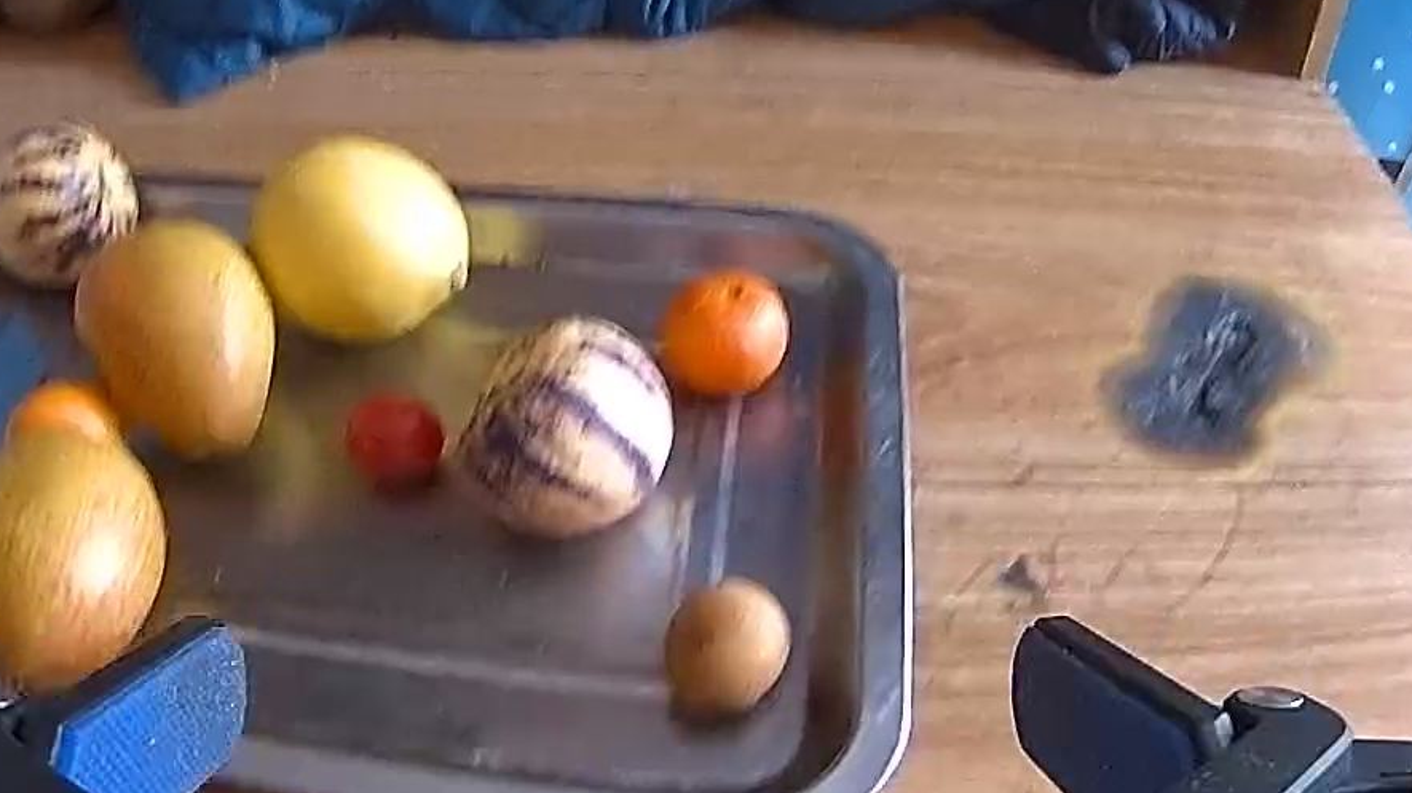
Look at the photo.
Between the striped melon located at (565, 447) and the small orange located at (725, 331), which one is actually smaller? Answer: the small orange
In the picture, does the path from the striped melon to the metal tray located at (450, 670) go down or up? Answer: down
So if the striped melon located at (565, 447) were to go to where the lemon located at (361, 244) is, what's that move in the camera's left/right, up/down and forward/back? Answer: left 57 millimetres; up 49 millimetres; forward 50 millimetres
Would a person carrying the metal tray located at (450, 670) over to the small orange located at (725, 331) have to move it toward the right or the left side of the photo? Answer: right
